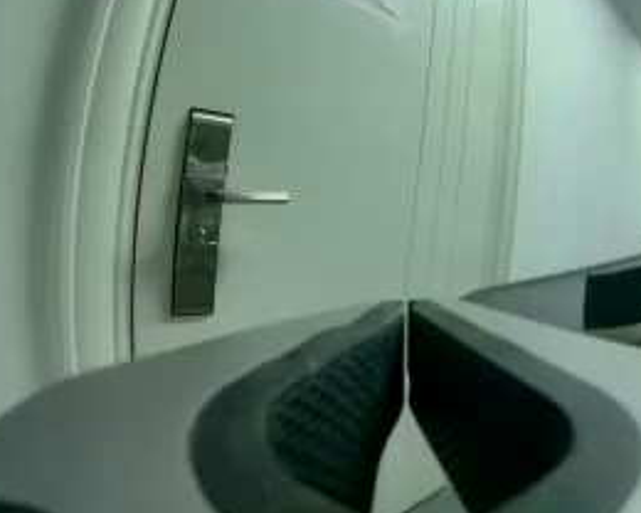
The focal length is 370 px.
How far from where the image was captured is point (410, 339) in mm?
111

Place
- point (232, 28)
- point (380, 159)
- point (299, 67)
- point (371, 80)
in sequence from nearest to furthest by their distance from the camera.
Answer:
1. point (232, 28)
2. point (299, 67)
3. point (371, 80)
4. point (380, 159)

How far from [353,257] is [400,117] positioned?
32.5cm

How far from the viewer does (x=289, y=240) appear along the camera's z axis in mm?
710

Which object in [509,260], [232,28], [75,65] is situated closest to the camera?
[75,65]

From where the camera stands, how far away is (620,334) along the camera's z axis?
106 millimetres

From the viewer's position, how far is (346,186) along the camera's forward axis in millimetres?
741

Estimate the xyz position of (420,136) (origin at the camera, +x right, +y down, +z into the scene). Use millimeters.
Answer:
(229, -272, 811)

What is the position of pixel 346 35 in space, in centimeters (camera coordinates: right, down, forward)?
(3.8, -42.7, 64.1)

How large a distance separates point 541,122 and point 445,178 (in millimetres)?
559

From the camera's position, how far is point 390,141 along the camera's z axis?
77.0 centimetres

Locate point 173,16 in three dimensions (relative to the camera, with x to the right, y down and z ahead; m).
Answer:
(-0.247, -0.349, 0.491)

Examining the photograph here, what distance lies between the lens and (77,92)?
1.480 ft

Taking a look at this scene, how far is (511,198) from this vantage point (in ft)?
3.365

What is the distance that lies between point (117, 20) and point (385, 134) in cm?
54.8

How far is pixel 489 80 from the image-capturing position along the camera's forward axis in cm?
89.0

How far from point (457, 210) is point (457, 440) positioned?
0.918 meters

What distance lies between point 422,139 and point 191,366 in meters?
0.828

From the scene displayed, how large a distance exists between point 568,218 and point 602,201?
1.636 ft

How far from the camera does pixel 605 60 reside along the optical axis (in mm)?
1369

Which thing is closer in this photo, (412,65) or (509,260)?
(412,65)

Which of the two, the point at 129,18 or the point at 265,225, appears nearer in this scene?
the point at 129,18

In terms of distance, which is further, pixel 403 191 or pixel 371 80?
pixel 403 191
